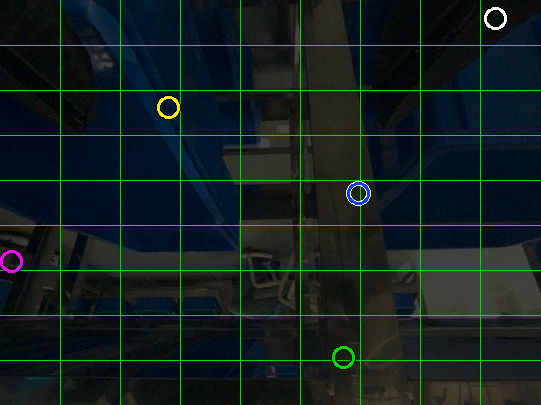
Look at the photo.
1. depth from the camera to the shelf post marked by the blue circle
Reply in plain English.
As far as I can tell, the shelf post marked by the blue circle is 21.7 centimeters from the camera.
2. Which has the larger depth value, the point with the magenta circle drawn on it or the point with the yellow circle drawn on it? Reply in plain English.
Seen from the camera, of the point with the magenta circle drawn on it and the point with the yellow circle drawn on it the further one is the point with the magenta circle drawn on it.
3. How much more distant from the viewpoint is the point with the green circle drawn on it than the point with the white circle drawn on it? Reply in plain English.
The extra depth of the point with the green circle drawn on it over the point with the white circle drawn on it is 11.1 centimeters.
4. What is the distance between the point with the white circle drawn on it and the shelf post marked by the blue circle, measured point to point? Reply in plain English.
As the crow flies, the point with the white circle drawn on it to the shelf post marked by the blue circle is 16.0 centimeters.
